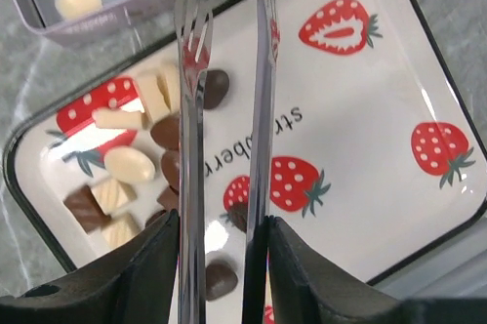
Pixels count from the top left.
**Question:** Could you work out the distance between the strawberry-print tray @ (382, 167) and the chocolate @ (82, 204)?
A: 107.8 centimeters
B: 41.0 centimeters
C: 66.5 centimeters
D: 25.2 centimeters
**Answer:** D

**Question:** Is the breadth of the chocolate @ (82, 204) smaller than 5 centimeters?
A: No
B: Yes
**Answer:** B

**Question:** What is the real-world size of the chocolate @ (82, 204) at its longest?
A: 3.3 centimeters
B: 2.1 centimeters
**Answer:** A

